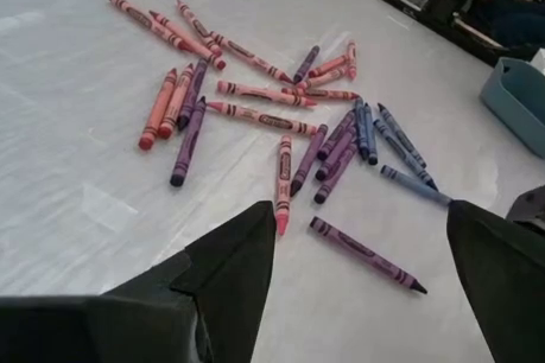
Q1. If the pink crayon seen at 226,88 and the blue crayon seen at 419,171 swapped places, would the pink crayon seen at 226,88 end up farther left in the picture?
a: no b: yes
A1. a

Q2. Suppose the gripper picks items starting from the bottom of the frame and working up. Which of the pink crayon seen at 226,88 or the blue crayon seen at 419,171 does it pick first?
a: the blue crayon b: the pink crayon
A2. a

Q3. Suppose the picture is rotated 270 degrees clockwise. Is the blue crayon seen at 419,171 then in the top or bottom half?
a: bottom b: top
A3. b

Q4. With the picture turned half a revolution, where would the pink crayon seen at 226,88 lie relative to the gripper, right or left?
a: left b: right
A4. b

